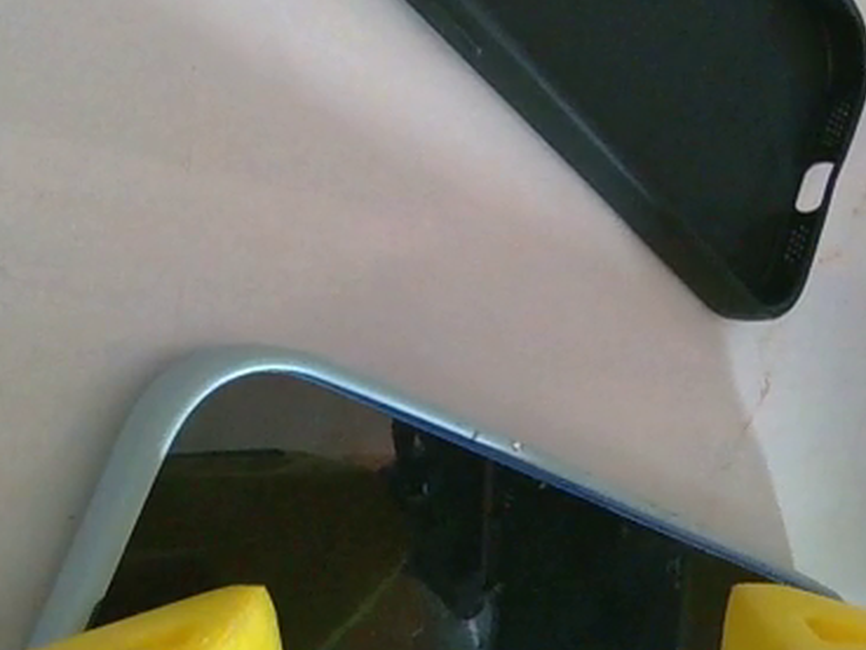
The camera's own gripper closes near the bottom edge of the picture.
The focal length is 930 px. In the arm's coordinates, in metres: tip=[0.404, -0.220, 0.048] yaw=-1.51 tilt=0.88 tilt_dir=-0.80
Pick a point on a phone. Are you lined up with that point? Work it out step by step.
Phone: at (437, 550)
Spot straight below the gripper: (355, 588)
Gap right in the picture: about 0.013 m
Gap up in the picture: about 0.002 m
Picture right, in the arm's axes = (cos(yaw), sin(yaw)) = (cos(-1.51), sin(-1.51)) = (0.061, -0.998)
Picture up, in the arm's axes = (-sin(yaw), cos(yaw)) = (0.998, 0.061)
Move = gap right * picture right + gap up * picture up = 0.013 * (0.061, -0.998) + 0.002 * (0.998, 0.061) = (0.003, -0.013) m
New position = tip + move = (0.404, -0.220) + (0.003, -0.013) = (0.407, -0.233) m
Length of the move = sqrt(0.003^2 + (-0.013)^2) = 0.013 m
Lined up (within 0.02 m)? 0.013 < 0.02, so yes
